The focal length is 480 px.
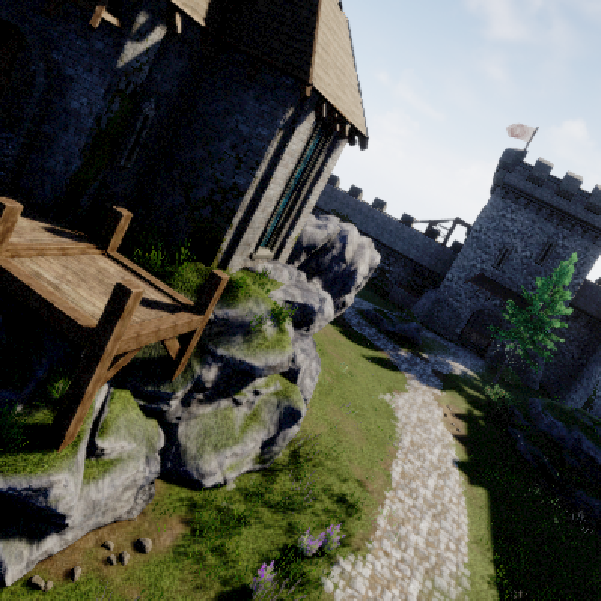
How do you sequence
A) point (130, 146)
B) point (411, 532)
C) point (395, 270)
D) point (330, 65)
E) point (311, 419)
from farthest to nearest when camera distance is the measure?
point (395, 270)
point (311, 419)
point (411, 532)
point (330, 65)
point (130, 146)

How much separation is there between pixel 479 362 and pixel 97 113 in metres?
36.0

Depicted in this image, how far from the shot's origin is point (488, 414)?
28.5 meters

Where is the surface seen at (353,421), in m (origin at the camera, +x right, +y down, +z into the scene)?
(2.07, 4.51, 18.98)

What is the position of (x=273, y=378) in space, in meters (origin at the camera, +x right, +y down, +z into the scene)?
(-0.76, 2.21, 14.53)

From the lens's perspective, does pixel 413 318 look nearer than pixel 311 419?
No

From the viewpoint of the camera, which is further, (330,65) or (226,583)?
(330,65)

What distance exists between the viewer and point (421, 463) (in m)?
19.1

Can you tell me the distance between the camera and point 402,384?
26.2 m

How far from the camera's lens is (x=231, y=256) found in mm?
14340

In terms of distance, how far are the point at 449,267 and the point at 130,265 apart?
126 ft

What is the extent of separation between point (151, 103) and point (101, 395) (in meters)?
7.42

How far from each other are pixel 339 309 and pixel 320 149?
25.8ft

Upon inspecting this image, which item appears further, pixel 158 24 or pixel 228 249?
pixel 228 249

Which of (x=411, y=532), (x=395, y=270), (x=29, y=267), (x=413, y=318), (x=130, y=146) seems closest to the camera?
(x=29, y=267)

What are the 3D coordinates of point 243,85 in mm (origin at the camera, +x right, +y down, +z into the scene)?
(-1579, -6019, 12931)

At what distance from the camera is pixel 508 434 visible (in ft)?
88.7

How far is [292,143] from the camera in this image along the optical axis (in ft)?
44.5

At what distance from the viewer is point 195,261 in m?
13.7

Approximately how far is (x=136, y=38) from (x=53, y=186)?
3999mm

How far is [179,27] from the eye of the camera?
10.9 metres

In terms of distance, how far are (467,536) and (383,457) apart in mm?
3592

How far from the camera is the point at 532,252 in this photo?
131ft
